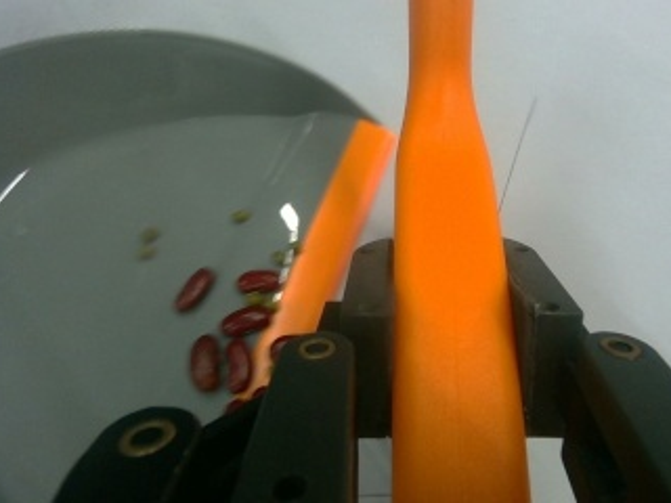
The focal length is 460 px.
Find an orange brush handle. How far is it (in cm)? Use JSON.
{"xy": [458, 422], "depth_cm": 7.4}
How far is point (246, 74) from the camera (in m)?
0.20
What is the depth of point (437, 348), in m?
0.08
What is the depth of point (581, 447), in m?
0.07
